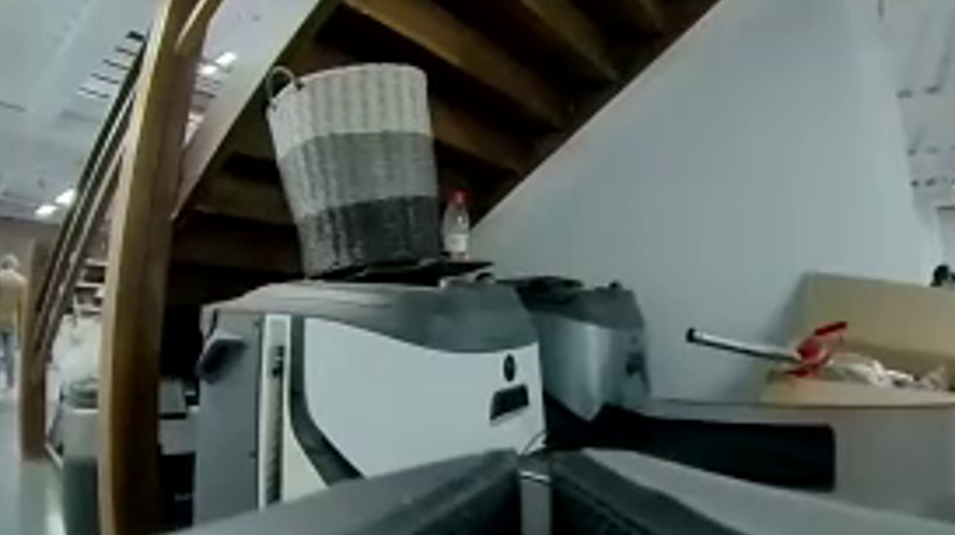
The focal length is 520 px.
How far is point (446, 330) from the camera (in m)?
0.891
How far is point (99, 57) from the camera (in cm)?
257.0
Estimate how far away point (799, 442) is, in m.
0.593
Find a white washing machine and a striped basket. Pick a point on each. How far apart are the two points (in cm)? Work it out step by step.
White washing machine: pixel (355, 393), depth ~ 82.4 cm
Striped basket: pixel (355, 169), depth ~ 104.9 cm
Offset across the image ~ 39.3 cm
Depth offset = 104.9 - 82.4 = 22.5 cm
Distance = sqrt(offset across the image**2 + depth offset**2) = sqrt(39.3**2 + 22.5**2) = 45.3 cm
